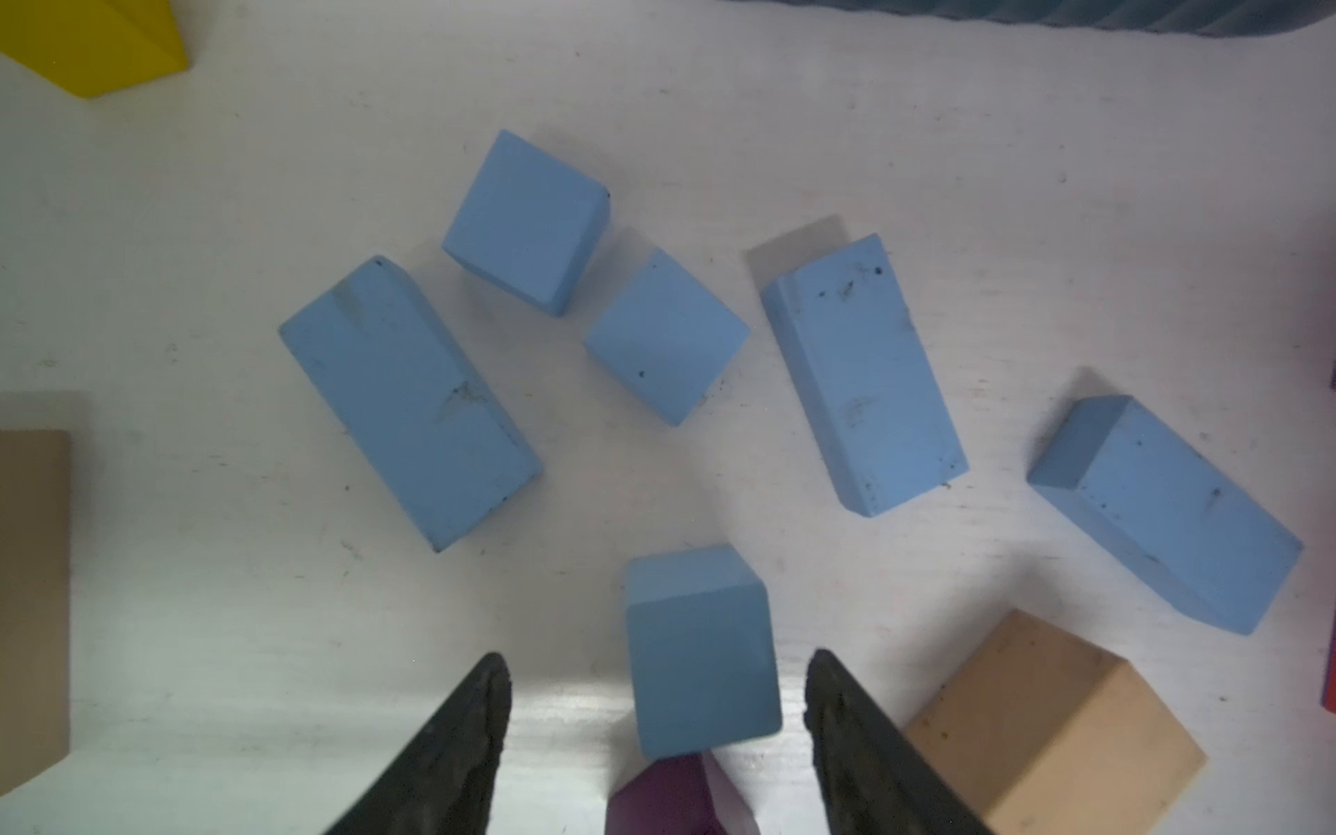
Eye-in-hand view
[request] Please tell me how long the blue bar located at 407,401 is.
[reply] 60 millimeters.
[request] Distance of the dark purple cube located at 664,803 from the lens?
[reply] 107 millimeters.
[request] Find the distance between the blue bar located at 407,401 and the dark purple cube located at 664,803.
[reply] 104 millimeters.
